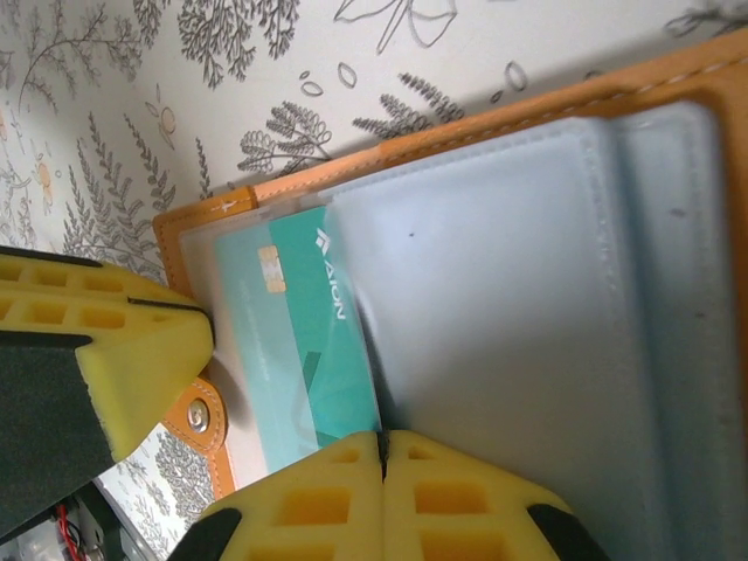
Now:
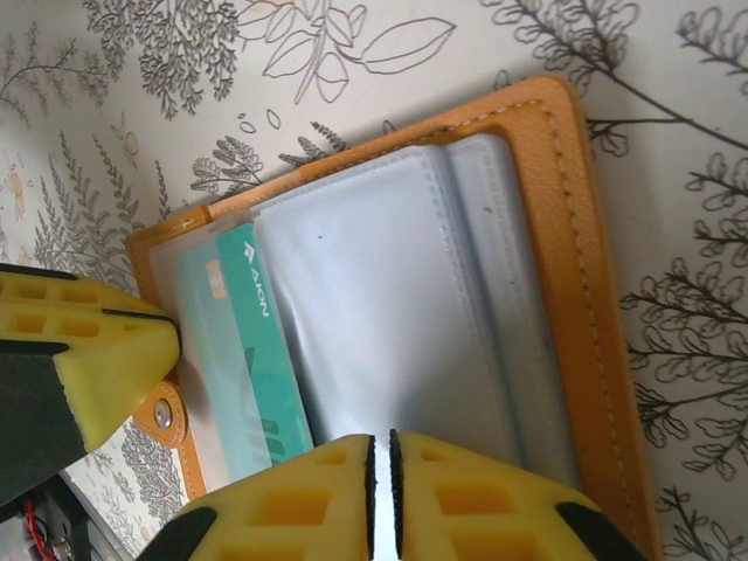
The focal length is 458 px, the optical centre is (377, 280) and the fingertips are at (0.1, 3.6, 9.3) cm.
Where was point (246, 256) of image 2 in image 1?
[318, 246]
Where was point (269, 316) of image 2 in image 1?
[345, 318]
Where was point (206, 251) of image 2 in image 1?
[258, 236]
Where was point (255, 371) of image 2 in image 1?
[318, 378]
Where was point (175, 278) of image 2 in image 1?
[213, 265]
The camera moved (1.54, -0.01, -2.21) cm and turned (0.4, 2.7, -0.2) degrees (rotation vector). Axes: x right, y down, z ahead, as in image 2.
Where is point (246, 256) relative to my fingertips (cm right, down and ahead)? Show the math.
In image 1: (318, 246)
Lens distortion: small
Without the rotation = (318, 246) rotated by (-0.4, -2.7, 0.2) degrees = (296, 249)
Shift in x = 296 - 246 = 50 px
Pixels from centre = 296 - 377 = -81 px
Depth = (focal length * move right - pixels from centre * move ahead) / shift = (458 * 1.54 - (-81) * (-2.21)) / 50 = (705.32 - 179.01) / 50 = 526.31 / 50 = 10.5 cm
Right of the camera = (x - centre x) * depth / focal length = (246 - 377) * 10.5 / 458 = -3.0 cm
Down from the camera = (y - centre y) * depth / focal length = (256 - 280) * 10.5 / 458 = -0.6 cm
From the fingertips = (right, down, depth) - fingertips = (-3.0, -0.6, 10.5) - (0.1, 3.6, 9.3) = (-3.1, -4.2, 1.2) cm
Would closing now pinch that exact spot? no
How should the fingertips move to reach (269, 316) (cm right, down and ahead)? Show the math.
In image 1: (345, 318)
Lens distortion: small
Without the rotation = (345, 318) rotated by (-0.4, -2.7, 0.2) degrees = (323, 321)
Shift in x = 323 - 269 = 54 px
Pixels from centre = 323 - 377 = -54 px
Depth = (focal length * move right - pixels from centre * move ahead) / shift = (458 * 1.54 - (-54) * (-2.21)) / 54 = (705.32 - 119.34) / 54 = 585.98 / 54 = 10.9 cm
Right of the camera = (x - centre x) * depth / focal length = (269 - 377) * 10.9 / 458 = -2.6 cm
Down from the camera = (y - centre y) * depth / focal length = (316 - 280) * 10.9 / 458 = 0.9 cm
From the fingertips = (right, down, depth) - fingertips = (-2.6, 0.9, 10.9) - (0.1, 3.6, 9.3) = (-2.7, -2.7, 1.6) cm
Would closing now pinch that exact spot? no
